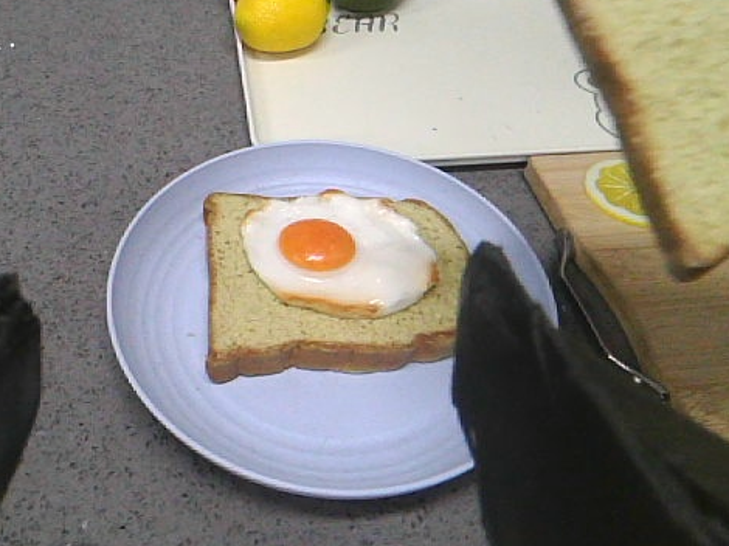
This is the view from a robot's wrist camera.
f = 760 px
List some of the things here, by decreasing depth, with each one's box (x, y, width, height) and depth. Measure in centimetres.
lemon slice: [585, 158, 65, 70], 46.5 cm
fried egg: [242, 191, 195, 127], 39.3 cm
light blue plate: [107, 141, 450, 357], 35.3 cm

